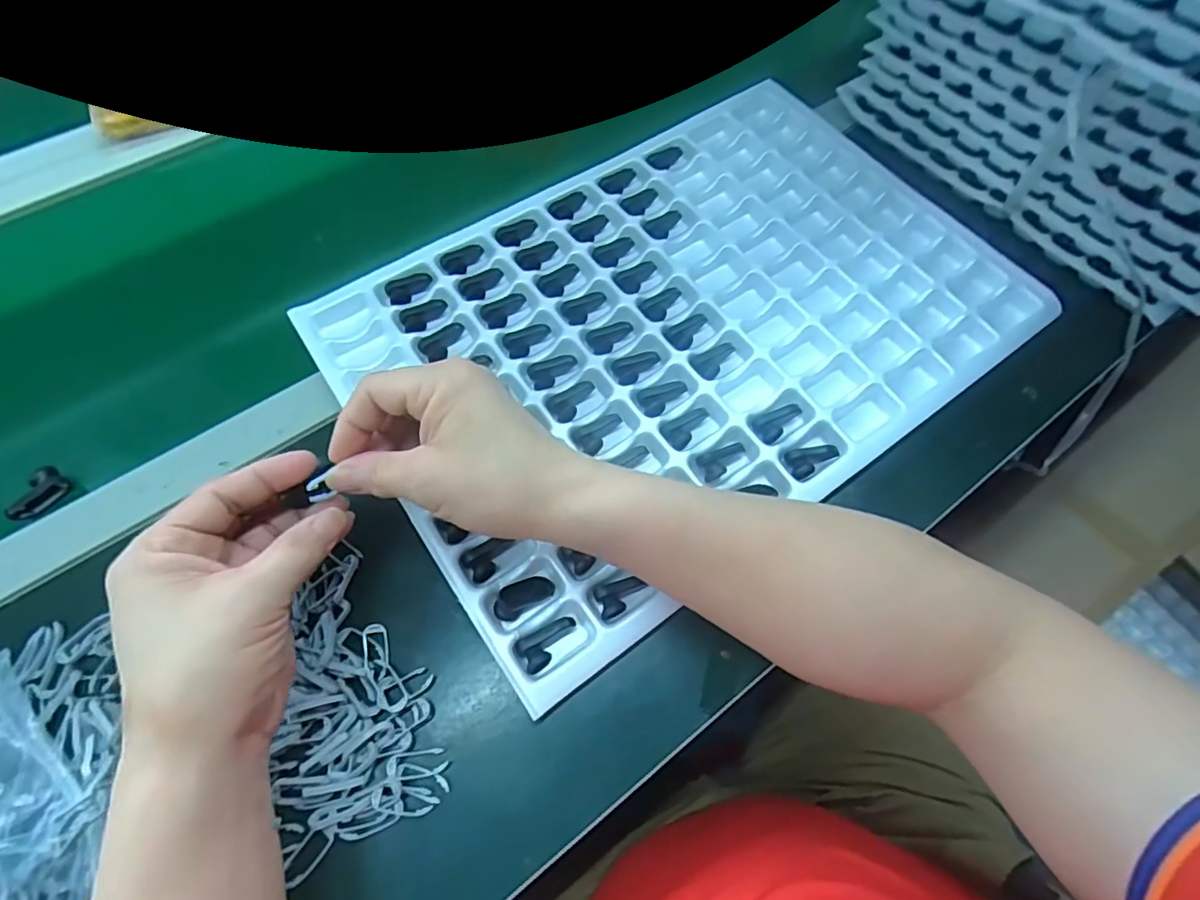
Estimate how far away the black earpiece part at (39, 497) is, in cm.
36.5
